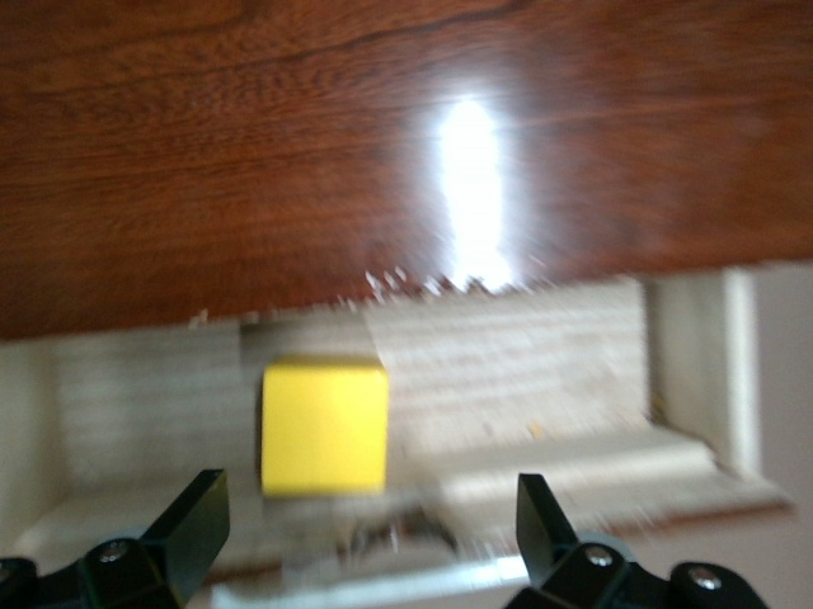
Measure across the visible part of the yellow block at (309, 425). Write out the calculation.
Actual size ≈ 5.1 cm
Edges: (262, 425), (386, 425)
Size in pixels = 386 − 262 = 124 px
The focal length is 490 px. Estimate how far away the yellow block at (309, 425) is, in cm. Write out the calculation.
Depth = focal length × actual size ÷ size in pixels = 490 × 5.1 ÷ 124 = 20.2 cm
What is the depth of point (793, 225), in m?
0.18
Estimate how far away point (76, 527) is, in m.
0.21
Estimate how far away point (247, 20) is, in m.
0.15
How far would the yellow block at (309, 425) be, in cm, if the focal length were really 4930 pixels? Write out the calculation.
Depth = focal length × actual size ÷ size in pixels = 4930 × 5.1 ÷ 124 = 202.8 cm
